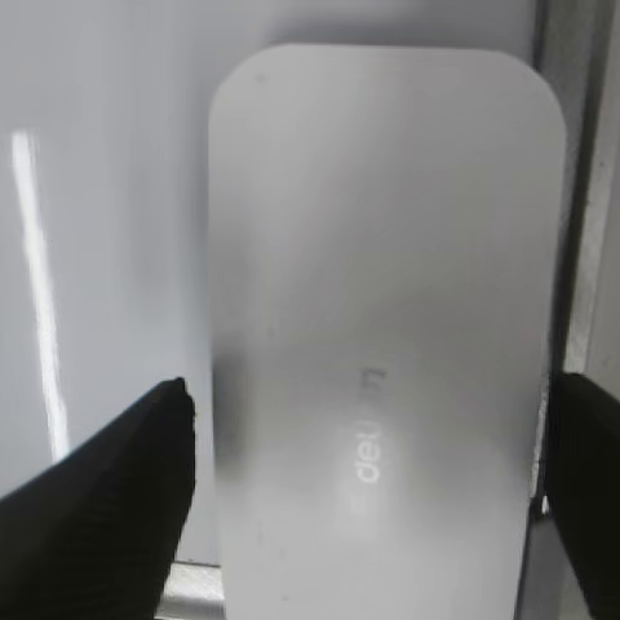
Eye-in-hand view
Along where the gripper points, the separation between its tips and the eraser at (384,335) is 0.6 cm.
